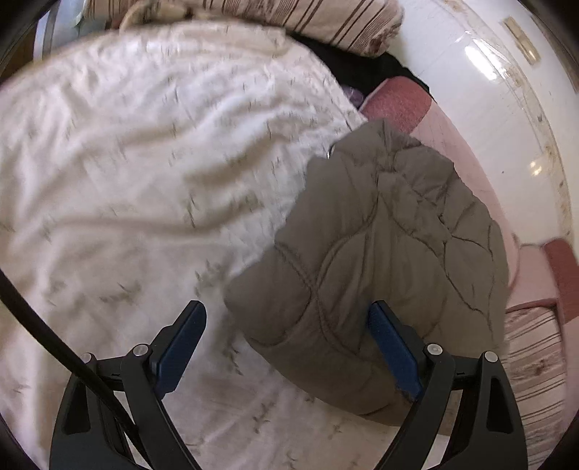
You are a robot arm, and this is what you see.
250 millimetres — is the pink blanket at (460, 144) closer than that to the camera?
no
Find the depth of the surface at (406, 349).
70 millimetres
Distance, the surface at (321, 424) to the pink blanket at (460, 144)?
588 millimetres
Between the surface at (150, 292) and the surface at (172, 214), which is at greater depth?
the surface at (172, 214)
